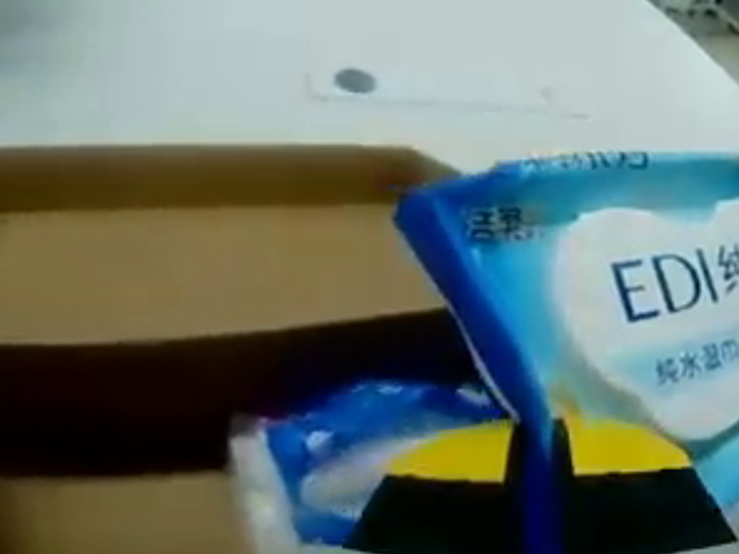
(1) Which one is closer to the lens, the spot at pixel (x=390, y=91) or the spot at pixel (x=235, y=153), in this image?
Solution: The spot at pixel (x=235, y=153) is closer to the camera.
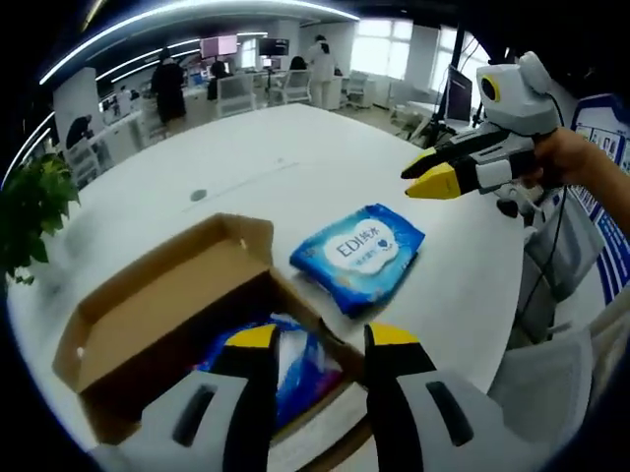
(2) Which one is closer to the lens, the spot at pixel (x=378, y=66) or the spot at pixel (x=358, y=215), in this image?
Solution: The spot at pixel (x=358, y=215) is closer to the camera.
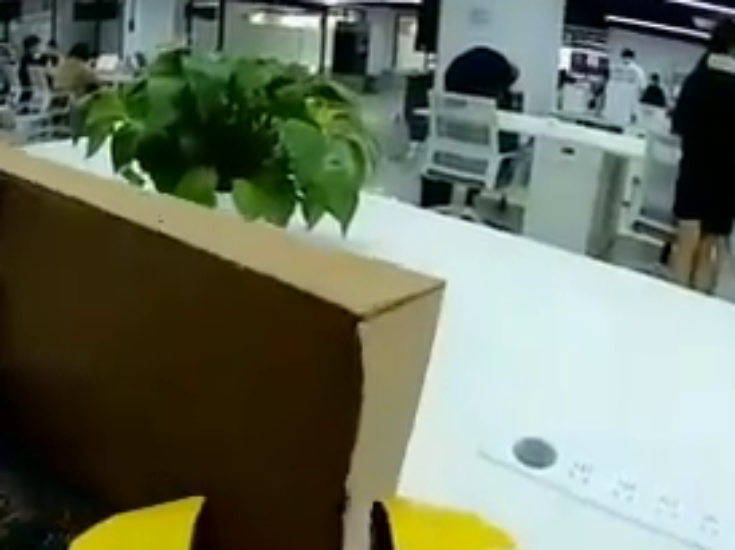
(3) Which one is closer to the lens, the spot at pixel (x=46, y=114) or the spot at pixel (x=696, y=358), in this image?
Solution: The spot at pixel (x=696, y=358) is closer to the camera.
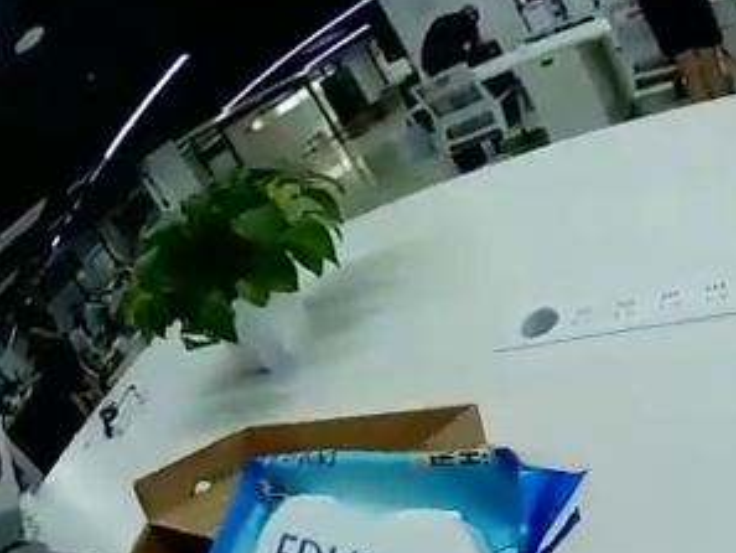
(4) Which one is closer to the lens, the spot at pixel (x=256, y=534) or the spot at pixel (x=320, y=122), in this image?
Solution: The spot at pixel (x=256, y=534) is closer to the camera.
